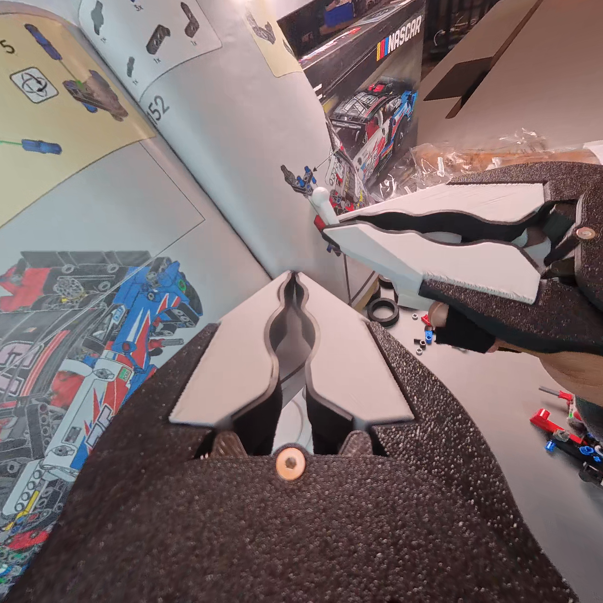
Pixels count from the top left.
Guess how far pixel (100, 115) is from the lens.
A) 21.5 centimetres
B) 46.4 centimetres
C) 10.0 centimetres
C)
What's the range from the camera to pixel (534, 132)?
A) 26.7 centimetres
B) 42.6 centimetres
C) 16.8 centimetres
B)
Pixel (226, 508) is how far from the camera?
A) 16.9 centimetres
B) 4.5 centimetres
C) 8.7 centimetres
B)
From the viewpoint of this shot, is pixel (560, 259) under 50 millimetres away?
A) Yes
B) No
B)
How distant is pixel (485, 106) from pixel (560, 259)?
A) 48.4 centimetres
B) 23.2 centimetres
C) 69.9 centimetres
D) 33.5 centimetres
C)
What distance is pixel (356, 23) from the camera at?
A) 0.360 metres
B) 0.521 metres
A)
